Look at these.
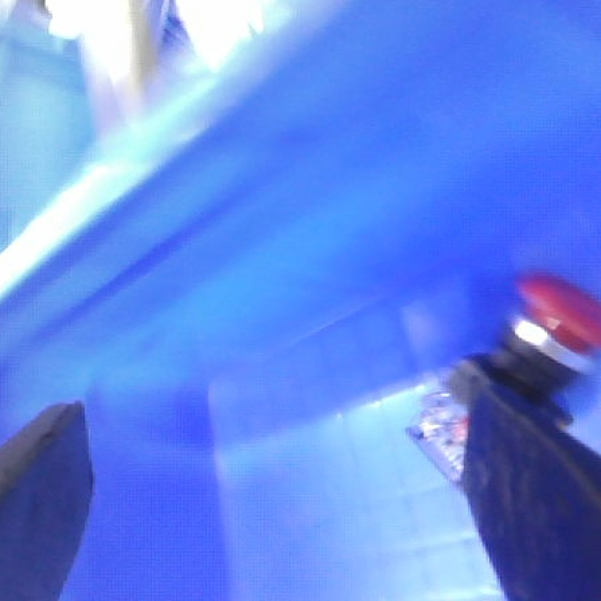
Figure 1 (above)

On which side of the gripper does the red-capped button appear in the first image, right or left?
Right.

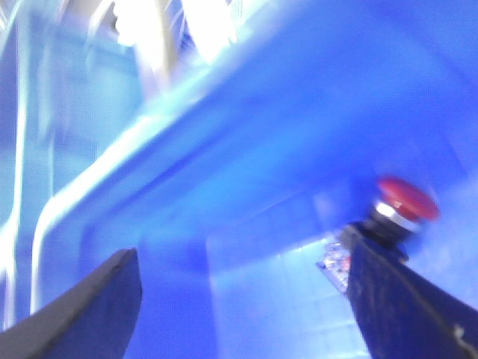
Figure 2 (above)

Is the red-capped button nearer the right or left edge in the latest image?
Right.

